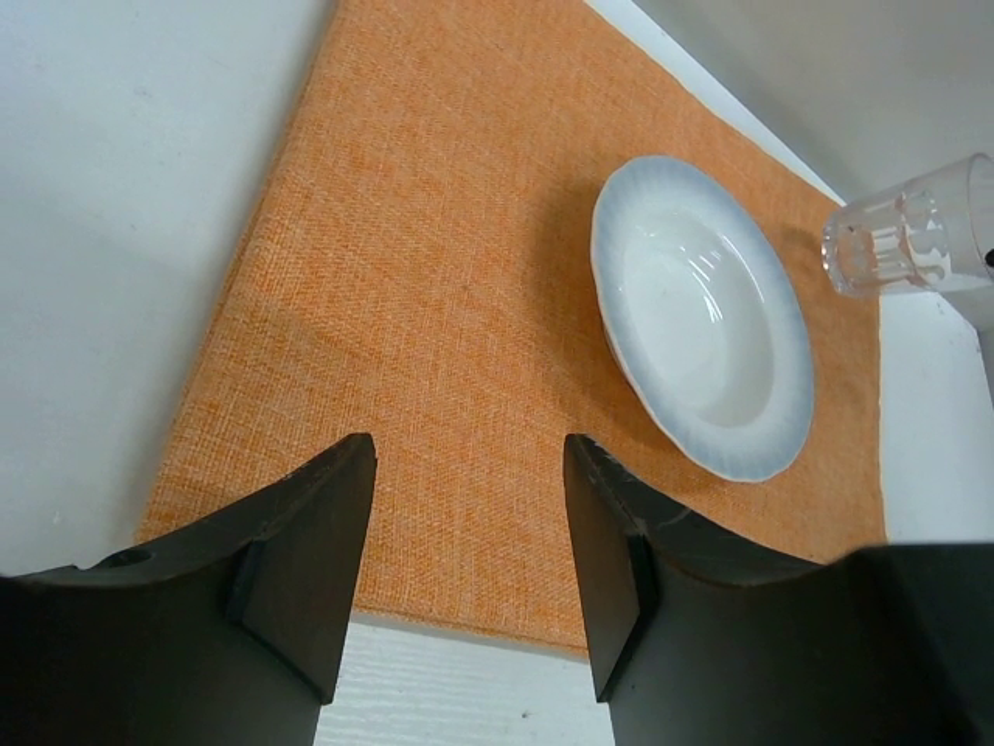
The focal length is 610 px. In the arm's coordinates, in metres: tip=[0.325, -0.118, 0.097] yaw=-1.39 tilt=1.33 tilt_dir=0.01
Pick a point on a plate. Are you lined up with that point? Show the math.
Plate: pixel (707, 336)
Spot straight below the gripper: (345, 504)
Gap right in the image ~ 0.208 m
Gap up in the image ~ 0.119 m
Image right, in the arm's axes = (cos(yaw), sin(yaw)) = (cos(-1.39), sin(-1.39)) = (0.180, -0.984)
Image up, in the arm's axes = (-sin(yaw), cos(yaw)) = (0.984, 0.180)
Move = gap right * image right + gap up * image up = 0.208 * (0.180, -0.984) + 0.119 * (0.984, 0.180) = (0.155, -0.183) m
New position = tip + move = (0.325, -0.118) + (0.155, -0.183) = (0.480, -0.301) m
Length of the move = sqrt(0.155**2 + (-0.183)**2) = 0.240 m
Lined up (within 0.02 m)? 0.240 >= 0.02, so no
